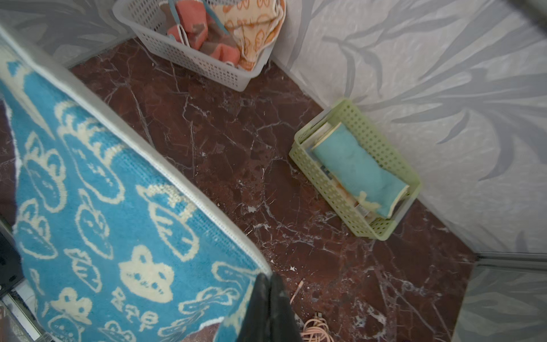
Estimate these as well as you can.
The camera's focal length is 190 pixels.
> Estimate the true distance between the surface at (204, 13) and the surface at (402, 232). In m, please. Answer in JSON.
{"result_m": 0.776}
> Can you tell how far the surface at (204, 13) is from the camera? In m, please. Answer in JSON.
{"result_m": 0.522}
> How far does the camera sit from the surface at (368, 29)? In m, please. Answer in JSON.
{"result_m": 0.434}
